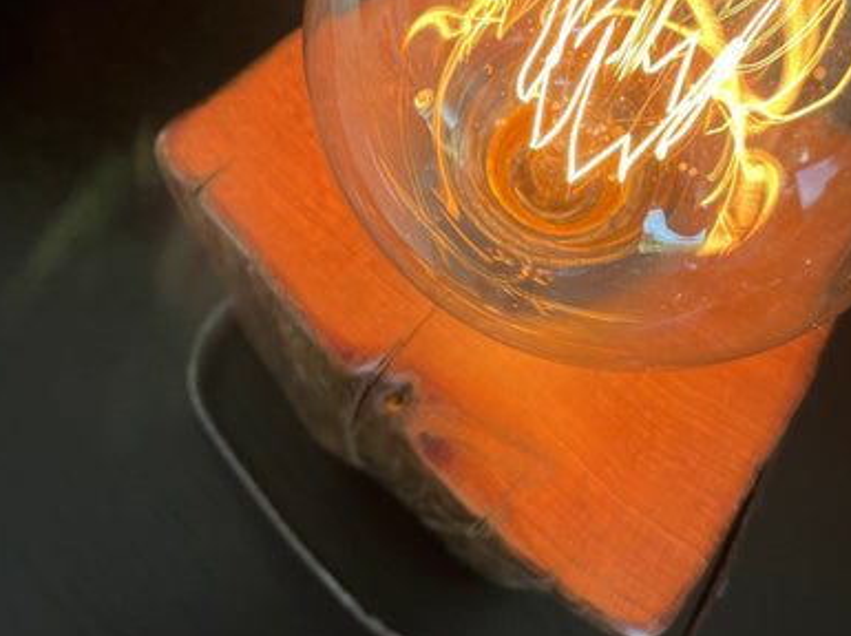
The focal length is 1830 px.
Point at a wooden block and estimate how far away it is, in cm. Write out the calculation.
Position in the image: (469, 391)
Edge pixels: (158, 153), (715, 550)
Size in pixels = √((715 − 158)² + (550 − 153)²) = 684 px
True size ≈ 13.0 cm
Distance = focal length × true size / size in pixels = 1830 × 13.0 / 684 = 34.8 cm
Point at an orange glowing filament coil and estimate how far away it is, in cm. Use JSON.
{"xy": [642, 49], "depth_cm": 32.5}
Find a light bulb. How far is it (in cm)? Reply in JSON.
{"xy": [650, 36], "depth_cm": 32.2}
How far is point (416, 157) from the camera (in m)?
0.329
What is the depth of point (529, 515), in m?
0.338
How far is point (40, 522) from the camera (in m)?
0.410
